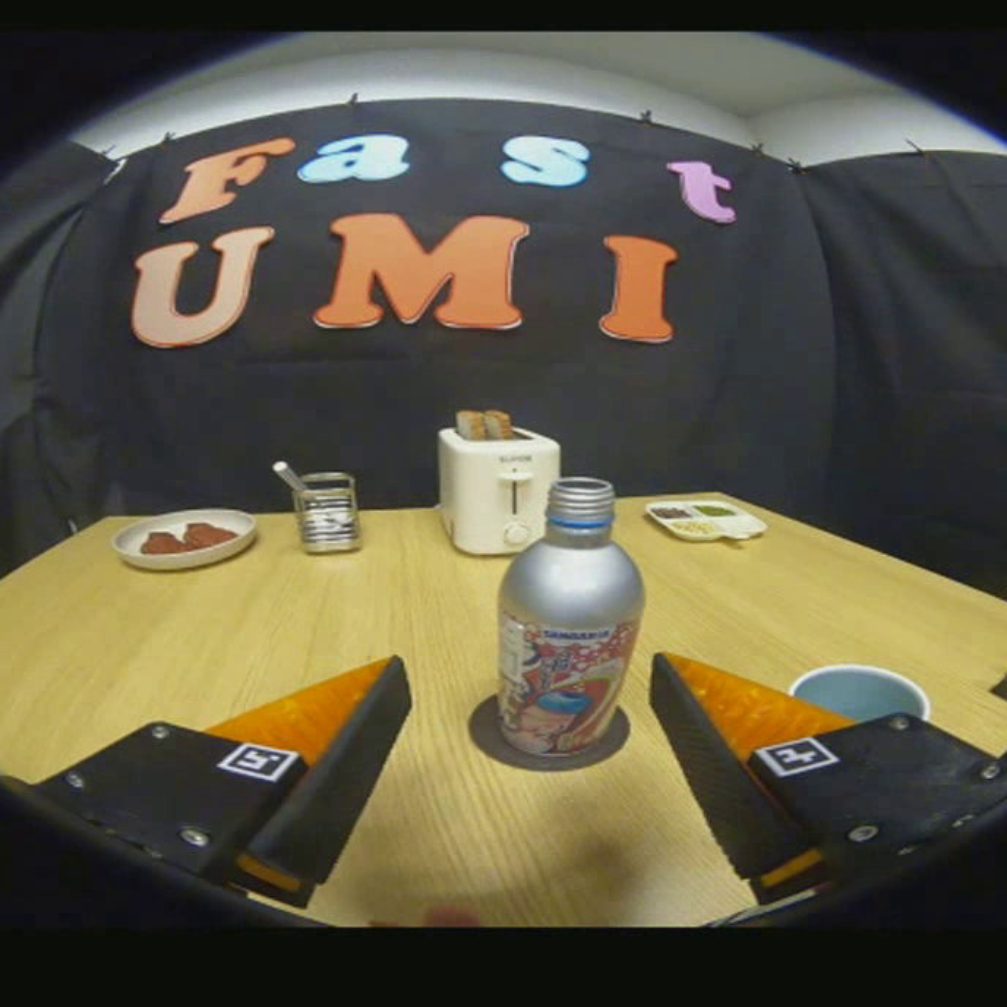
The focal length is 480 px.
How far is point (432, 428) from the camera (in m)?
0.713
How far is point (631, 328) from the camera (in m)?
0.730
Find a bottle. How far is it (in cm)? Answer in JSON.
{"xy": [571, 594], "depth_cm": 18.7}
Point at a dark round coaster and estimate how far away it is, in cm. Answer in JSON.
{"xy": [486, 731], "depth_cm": 24.8}
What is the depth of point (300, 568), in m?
0.481
